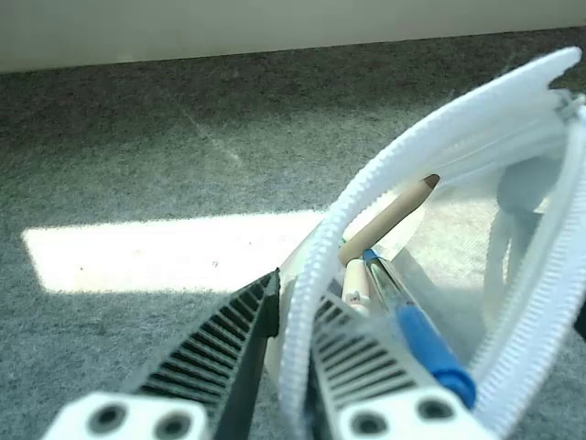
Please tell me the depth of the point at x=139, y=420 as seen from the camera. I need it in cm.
7.0 centimeters
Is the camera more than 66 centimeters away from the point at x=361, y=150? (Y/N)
N
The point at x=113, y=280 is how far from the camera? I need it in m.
0.285 meters
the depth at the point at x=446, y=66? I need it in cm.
36.5 centimeters
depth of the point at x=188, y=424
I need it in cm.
7.1 centimeters
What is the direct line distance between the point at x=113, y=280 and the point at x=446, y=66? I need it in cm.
32.3 centimeters
